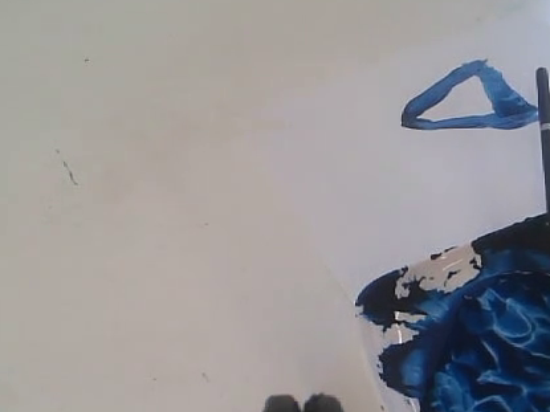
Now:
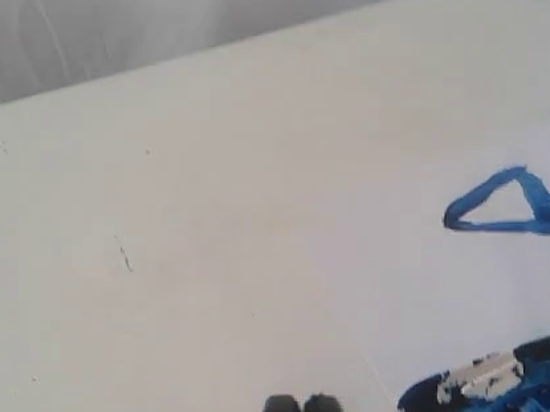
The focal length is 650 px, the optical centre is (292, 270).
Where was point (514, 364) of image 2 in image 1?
[473, 257]
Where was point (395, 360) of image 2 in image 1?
[354, 260]
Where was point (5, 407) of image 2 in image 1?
out of view
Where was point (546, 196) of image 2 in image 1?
[506, 90]
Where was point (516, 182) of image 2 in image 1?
[475, 77]
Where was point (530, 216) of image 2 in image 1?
[490, 111]
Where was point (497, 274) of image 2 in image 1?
[456, 170]
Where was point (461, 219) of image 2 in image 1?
[420, 117]
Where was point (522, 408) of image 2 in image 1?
[480, 298]
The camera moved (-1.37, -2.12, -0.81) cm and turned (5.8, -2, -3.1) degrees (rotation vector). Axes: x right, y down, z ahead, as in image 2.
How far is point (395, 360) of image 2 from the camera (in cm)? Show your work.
In image 1: (354, 260)
Lens distortion: small
With the camera's turn undone = (354, 260) rotated by (-5.8, 2, 3.1) degrees = (376, 330)
Disparity in y = 330 - 360 = -30 px
Pixels from centre = 330 - 270 = 60 px
Depth = (focal length × move down - pixels from centre × move ahead) / disparity = (650 × (-2.12) - 60 × (-0.81)) / (-30) = (-1378 - (-48.6)) / (-30) = -1329.4 / (-30) = 44.3 cm
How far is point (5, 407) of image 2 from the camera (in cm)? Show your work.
In image 1: out of view, so can't triangulate
Depth by eye ≈ 42.7 cm
